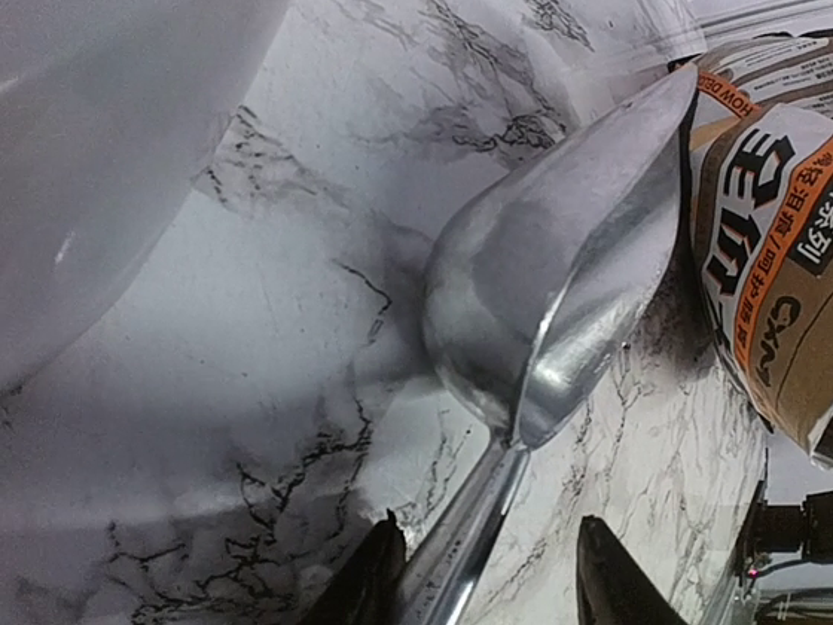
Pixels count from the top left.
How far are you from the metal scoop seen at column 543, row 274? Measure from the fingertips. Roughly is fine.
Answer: Roughly 6 cm.
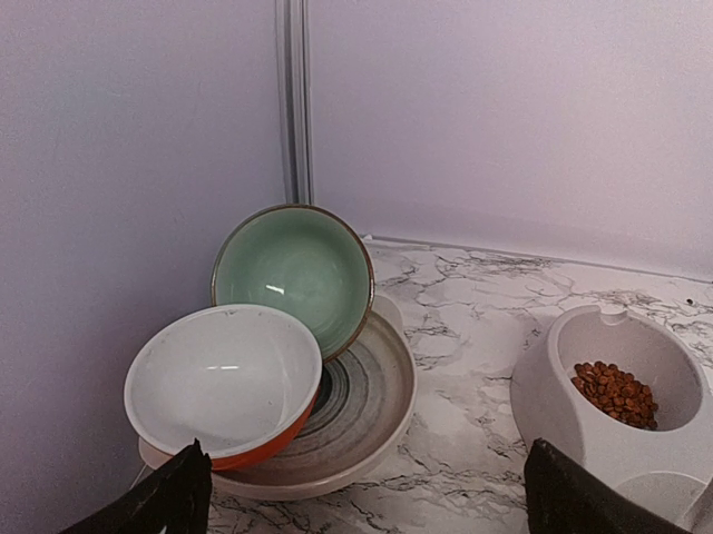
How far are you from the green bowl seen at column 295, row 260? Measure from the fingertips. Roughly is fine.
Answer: Roughly 21 cm.
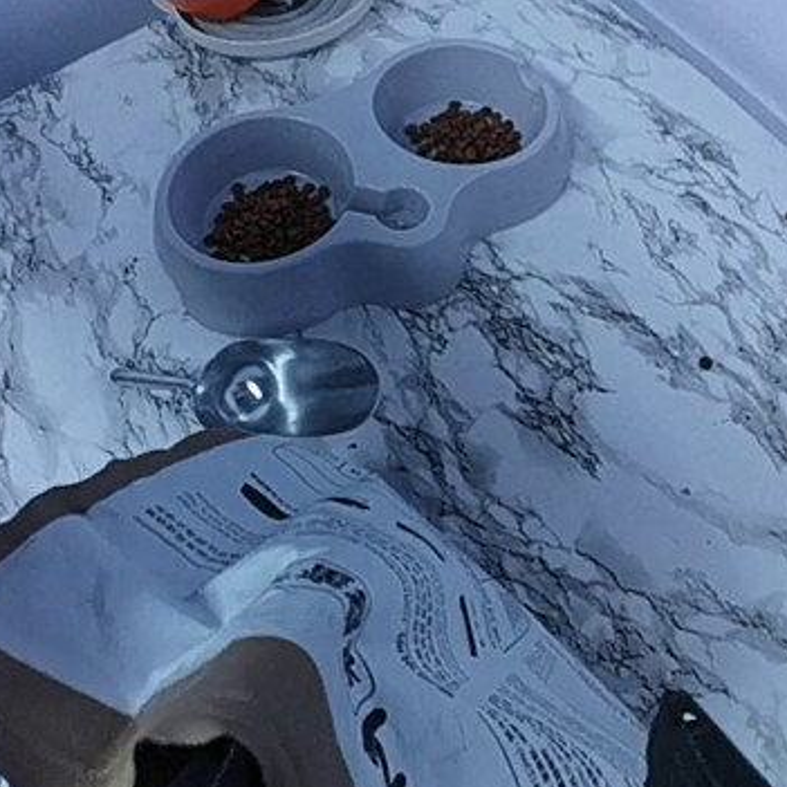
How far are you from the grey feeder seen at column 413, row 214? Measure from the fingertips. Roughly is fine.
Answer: Roughly 42 cm.
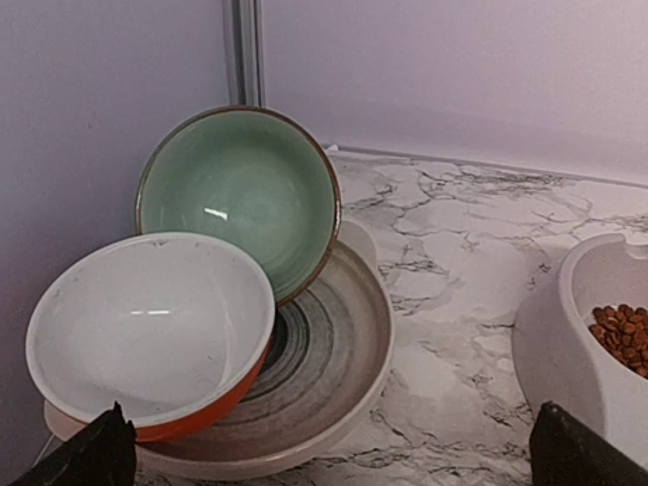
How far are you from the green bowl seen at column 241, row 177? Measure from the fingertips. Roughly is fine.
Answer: Roughly 21 cm.
